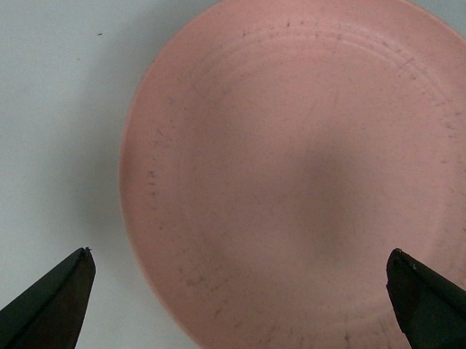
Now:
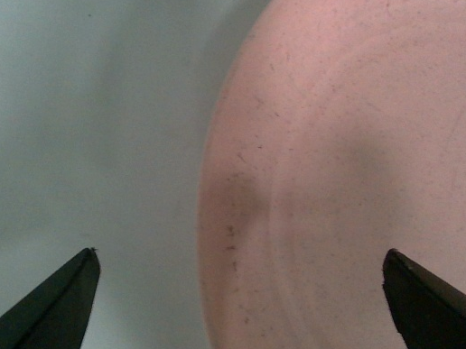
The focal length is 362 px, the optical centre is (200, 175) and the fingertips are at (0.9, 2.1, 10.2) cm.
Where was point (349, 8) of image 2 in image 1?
[231, 44]
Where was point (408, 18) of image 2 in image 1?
[275, 48]
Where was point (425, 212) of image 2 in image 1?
[288, 167]
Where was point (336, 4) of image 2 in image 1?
[221, 43]
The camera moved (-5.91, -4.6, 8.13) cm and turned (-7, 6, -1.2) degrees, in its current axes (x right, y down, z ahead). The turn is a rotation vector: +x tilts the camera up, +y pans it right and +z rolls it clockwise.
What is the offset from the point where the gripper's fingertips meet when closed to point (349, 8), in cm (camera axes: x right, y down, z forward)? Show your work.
Match in image 1: (231, 44)
Lens distortion: small
With the camera's turn undone = (231, 44) rotated by (7, -6, 1.2) degrees = (197, -8)
Parallax in x = 197 - 349 = -152 px
Pixels from centre = 197 - 200 = -3 px
Depth = (focal length * move right - pixels from centre * move ahead) / parallax = (362 * (-5.91) - (-3) * 8.13) / (-152) = (-2139.42 - (-24.39)) / (-152) = -2115.03 / (-152) = 13.9 cm
Right of the camera = (x - centre x) * depth / focal length = (349 - 200) * 13.9 / 362 = 5.7 cm
Down from the camera = (y - centre y) * depth / focal length = (8 - 175) * 13.9 / 362 = -6.4 cm
Offset = (right, down, depth) - fingertips = (5.7, -6.4, 13.9) - (0.9, 2.1, 10.2) = (4.8, -8.5, 3.7) cm
Between the fingers? no
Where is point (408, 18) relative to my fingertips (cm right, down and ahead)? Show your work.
Match in image 1: (275, 48)
Lens distortion: small
With the camera's turn undone = (275, 48) rotated by (7, -6, 1.2) degrees = (242, 0)
Parallax in x = 242 - 408 = -166 px
Pixels from centre = 242 - 200 = 42 px
Depth = (focal length * move right - pixels from centre * move ahead) / parallax = (362 * (-5.91) - 42 * 8.13) / (-166) = (-2139.42 - 341.46) / (-166) = -2480.88 / (-166) = 14.9 cm
Right of the camera ≈ 8.7 cm
Down from the camera ≈ -6.6 cm
Offset = (right, down, depth) - fingertips = (8.7, -6.6, 14.9) - (0.9, 2.1, 10.2) = (7.8, -8.7, 4.7) cm
Between the fingers? no
